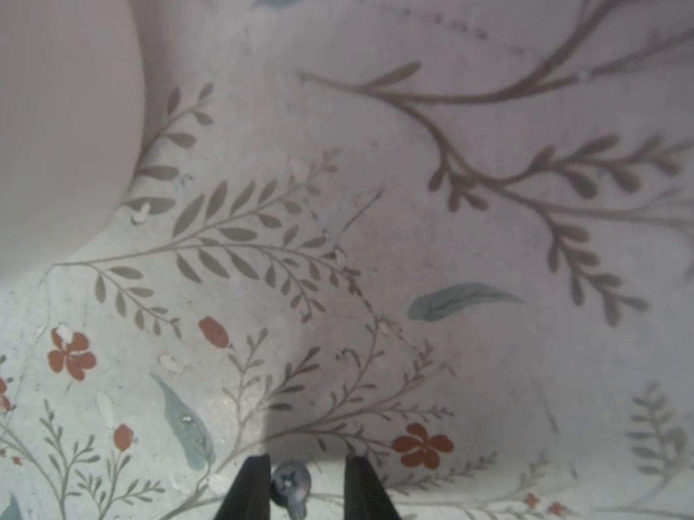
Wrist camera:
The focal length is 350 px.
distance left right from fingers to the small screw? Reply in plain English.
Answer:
My estimate is 0.005 metres left.
